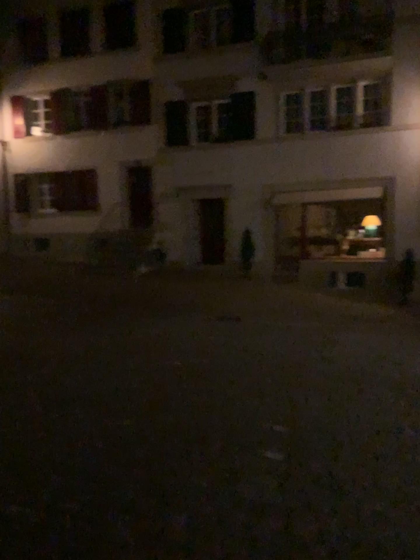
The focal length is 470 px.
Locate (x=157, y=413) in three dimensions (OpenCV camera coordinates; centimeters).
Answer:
(-43, 117, 397)

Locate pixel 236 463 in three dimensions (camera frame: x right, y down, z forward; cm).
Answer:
(18, 128, 318)

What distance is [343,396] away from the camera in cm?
461

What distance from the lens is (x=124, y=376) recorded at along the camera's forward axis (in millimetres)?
4812

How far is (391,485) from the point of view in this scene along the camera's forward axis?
302cm

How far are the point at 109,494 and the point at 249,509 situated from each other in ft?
2.66

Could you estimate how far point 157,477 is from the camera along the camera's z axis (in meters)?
2.96

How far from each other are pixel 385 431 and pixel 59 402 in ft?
8.97

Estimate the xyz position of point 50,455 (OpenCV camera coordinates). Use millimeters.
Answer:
(-1065, 1215, 3168)

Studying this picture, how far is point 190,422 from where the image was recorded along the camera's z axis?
3.83m

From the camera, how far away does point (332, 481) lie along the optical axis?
303 centimetres

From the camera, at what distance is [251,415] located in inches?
159

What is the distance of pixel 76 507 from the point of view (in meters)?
2.61

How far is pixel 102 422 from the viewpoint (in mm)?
3717
